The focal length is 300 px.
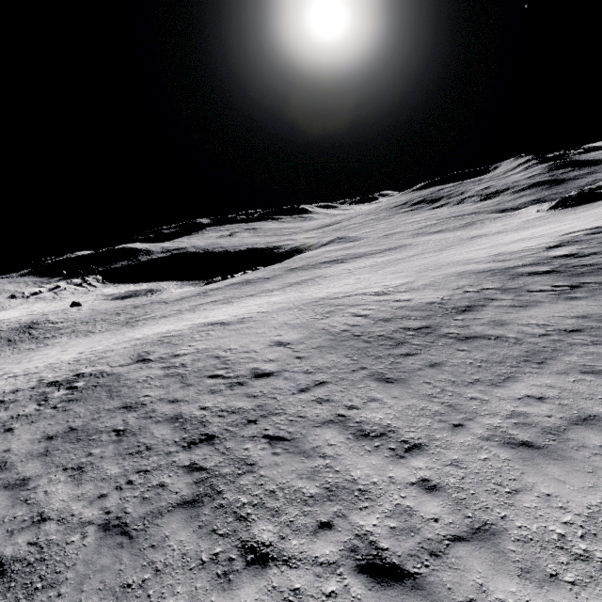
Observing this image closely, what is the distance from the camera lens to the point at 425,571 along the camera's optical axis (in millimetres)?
4793

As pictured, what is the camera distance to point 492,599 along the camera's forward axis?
4293mm

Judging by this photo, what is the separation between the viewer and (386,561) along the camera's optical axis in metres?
5.06

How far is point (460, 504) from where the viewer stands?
570cm

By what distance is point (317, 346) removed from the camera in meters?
13.9

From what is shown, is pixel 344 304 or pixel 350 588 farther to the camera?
pixel 344 304

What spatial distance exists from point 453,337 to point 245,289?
39967 mm

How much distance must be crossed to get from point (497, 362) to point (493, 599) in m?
7.09

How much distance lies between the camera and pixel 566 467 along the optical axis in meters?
5.94

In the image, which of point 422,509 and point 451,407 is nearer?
point 422,509

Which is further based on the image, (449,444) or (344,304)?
(344,304)

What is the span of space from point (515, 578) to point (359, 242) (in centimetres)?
7853

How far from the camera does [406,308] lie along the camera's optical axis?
54.2 ft

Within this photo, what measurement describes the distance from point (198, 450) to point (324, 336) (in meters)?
7.95

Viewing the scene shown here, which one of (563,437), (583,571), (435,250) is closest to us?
(583,571)

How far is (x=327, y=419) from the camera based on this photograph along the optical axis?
349 inches

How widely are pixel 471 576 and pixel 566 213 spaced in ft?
196

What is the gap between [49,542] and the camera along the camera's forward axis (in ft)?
21.9

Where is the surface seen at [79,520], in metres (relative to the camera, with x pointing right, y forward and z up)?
(-5.22, 7.09, -5.17)

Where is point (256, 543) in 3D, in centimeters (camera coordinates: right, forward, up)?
(-86, 582, -468)

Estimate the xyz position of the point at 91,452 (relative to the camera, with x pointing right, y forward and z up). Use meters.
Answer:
(-6.56, 9.44, -4.76)

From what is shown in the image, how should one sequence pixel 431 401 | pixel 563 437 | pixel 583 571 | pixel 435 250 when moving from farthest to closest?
pixel 435 250 → pixel 431 401 → pixel 563 437 → pixel 583 571

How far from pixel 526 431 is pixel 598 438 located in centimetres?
125
